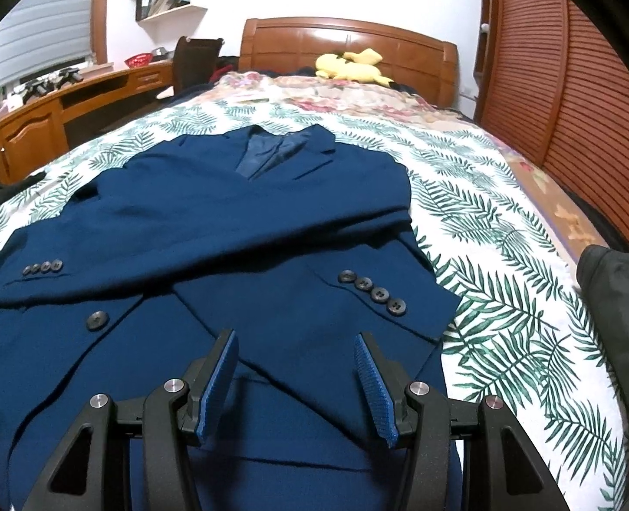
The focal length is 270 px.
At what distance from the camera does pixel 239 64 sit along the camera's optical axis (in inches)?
56.74

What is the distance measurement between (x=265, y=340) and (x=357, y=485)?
0.093 meters

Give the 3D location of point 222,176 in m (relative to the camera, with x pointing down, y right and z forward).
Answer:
(-0.101, -0.116, 0.314)

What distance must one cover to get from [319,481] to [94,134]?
1.686 m

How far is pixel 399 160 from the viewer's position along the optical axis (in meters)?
0.450

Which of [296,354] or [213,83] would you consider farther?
[213,83]

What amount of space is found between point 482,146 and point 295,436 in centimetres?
76.7

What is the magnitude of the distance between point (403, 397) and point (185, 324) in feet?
0.441

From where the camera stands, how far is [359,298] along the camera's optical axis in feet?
0.588

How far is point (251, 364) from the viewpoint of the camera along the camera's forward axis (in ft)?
0.430

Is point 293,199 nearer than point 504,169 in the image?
Yes

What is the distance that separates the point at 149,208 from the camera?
0.216 metres

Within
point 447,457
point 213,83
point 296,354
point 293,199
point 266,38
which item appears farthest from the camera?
point 266,38

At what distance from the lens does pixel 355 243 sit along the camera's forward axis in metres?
0.225

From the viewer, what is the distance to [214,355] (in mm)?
89

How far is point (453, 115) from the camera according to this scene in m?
1.143

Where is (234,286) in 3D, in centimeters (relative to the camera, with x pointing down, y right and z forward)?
(2.1, -5.5, 17.8)

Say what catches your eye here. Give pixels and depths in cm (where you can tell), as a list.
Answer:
- navy blue suit jacket (234,221)
- slatted wardrobe (564,87)
- yellow plush toy (351,67): 126.0 cm
- wooden headboard (347,39): 128.3 cm
